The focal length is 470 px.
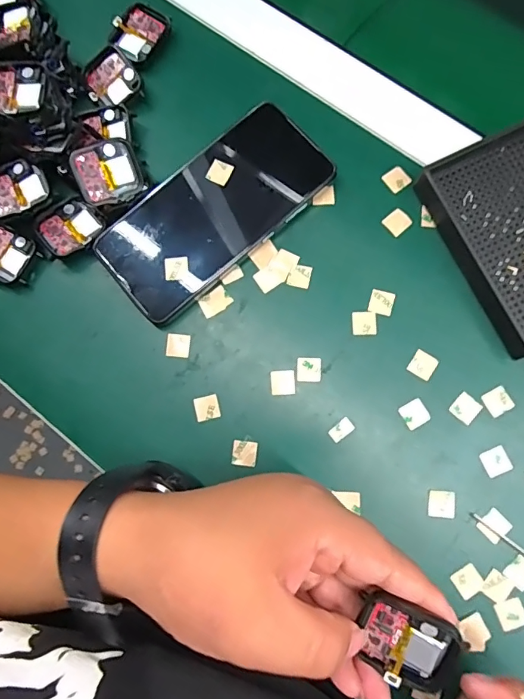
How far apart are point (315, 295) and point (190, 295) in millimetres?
84

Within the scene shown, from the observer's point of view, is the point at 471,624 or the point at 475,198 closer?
the point at 471,624

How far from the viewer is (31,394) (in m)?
0.33

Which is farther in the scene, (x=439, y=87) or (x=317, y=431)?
(x=439, y=87)

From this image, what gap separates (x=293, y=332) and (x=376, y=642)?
178 millimetres

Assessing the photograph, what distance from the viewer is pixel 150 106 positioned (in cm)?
35.2

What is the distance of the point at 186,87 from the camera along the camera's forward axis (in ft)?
1.15

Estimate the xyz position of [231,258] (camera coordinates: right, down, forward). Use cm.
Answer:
(-2.0, -6.2, 31.6)

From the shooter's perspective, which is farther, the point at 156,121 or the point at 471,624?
the point at 156,121

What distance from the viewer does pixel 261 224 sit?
0.32m

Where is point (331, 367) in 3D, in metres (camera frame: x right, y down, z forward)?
(0.046, 0.012, 0.308)

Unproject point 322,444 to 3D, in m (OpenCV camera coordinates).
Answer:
(0.039, 0.061, 0.301)

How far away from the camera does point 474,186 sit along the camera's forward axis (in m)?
0.30

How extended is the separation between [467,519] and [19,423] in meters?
1.02

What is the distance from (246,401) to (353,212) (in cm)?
15.1

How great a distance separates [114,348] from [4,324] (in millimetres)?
81

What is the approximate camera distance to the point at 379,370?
0.30m

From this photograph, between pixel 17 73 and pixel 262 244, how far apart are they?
0.614ft

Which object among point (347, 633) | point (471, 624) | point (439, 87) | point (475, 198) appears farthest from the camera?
point (439, 87)

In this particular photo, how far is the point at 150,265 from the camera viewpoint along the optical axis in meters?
0.31

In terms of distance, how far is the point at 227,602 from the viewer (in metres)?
0.18

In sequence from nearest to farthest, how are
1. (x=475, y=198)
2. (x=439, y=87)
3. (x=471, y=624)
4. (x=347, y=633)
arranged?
(x=347, y=633) → (x=471, y=624) → (x=475, y=198) → (x=439, y=87)

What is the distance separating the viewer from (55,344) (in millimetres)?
330
